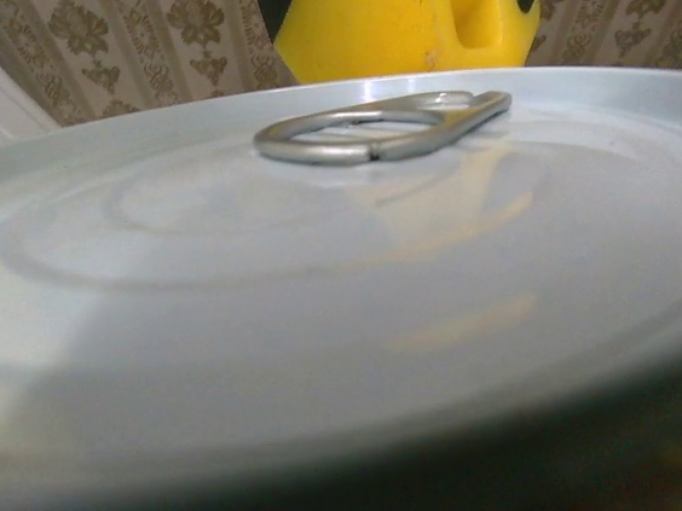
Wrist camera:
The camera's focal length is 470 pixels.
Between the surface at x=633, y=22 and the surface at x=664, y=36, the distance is 60 mm.
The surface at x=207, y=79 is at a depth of 637 mm.
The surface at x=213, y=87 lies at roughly 649 mm from the camera.
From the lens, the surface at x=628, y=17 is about 607 mm away.
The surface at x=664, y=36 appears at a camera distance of 634 mm.
